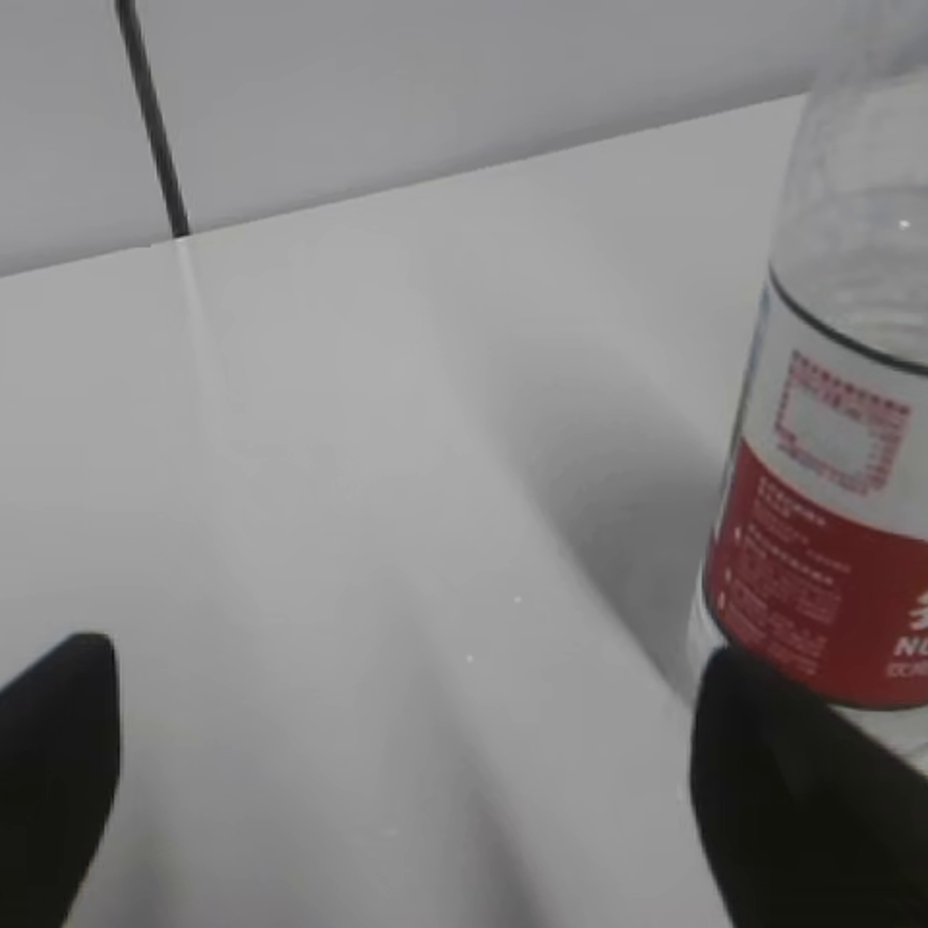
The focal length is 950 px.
left shift needed to align gripper with the bottle at pixel (859,565)?

No.

Determine the axial distance between the fingertips and the bottle at pixel (859,565).

0.054 meters.

